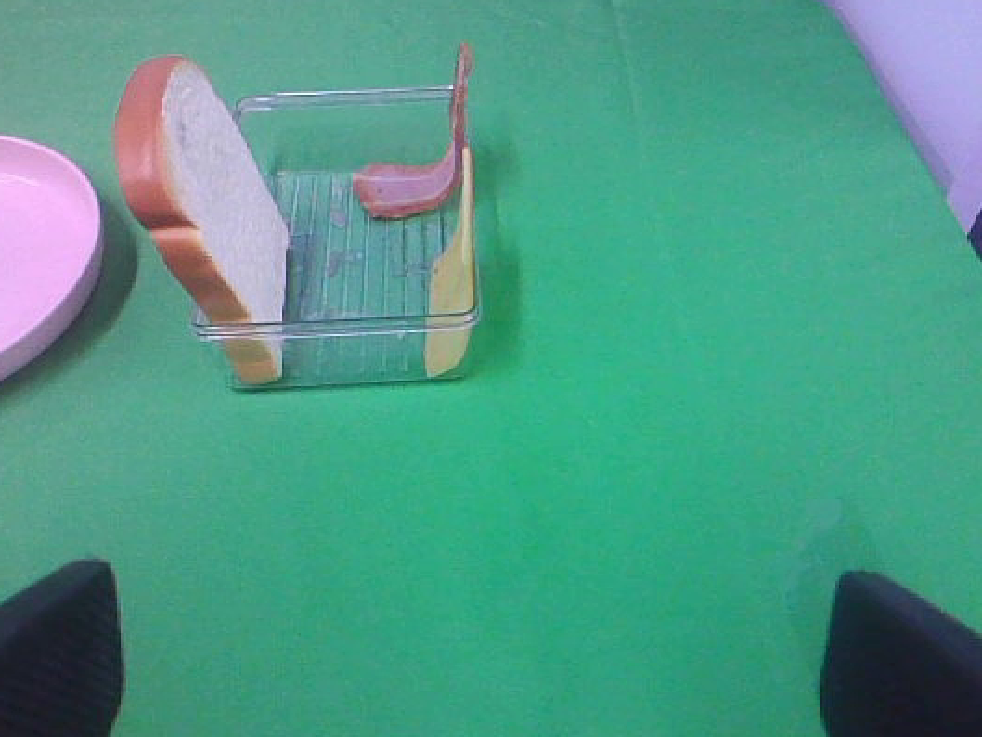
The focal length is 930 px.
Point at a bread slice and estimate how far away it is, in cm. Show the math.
Position in the image: (192, 184)
Edge pixels: (137, 70), (257, 319)
Span in the image = √((257 − 137)² + (319 − 70)²) = 276 px
Real span ≈ 11.6 cm
Depth = focal length × real span ÷ span in the image = 930 × 11.6 ÷ 276 = 39.1 cm
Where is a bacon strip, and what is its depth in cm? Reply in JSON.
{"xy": [390, 188], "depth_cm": 54.1}
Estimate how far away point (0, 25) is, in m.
0.685
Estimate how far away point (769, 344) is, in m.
0.470
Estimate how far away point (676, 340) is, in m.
0.472
